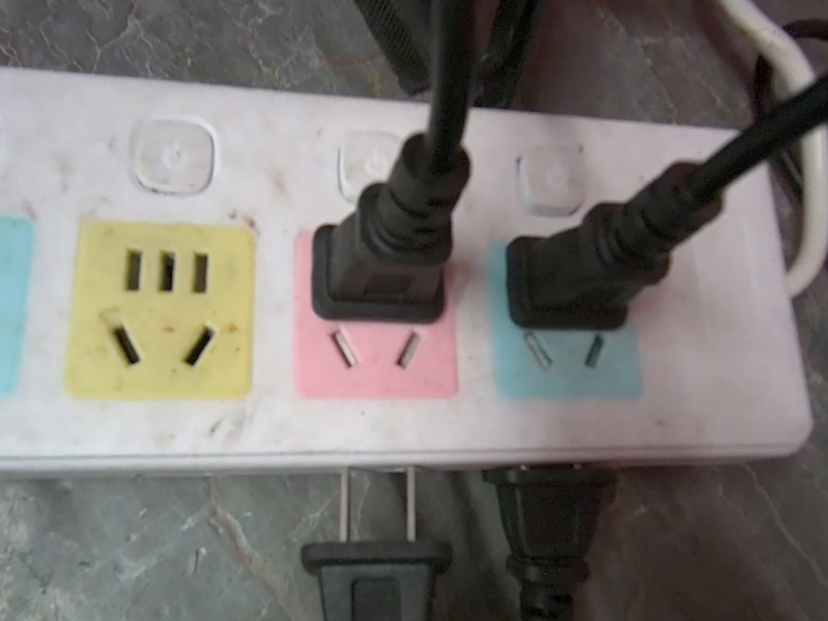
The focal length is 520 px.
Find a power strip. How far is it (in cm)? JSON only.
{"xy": [26, 298], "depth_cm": 9.7}
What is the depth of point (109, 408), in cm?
9.5
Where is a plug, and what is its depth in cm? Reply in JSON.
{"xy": [378, 256], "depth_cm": 8.9}
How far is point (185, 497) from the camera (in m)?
0.126
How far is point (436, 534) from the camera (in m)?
0.133
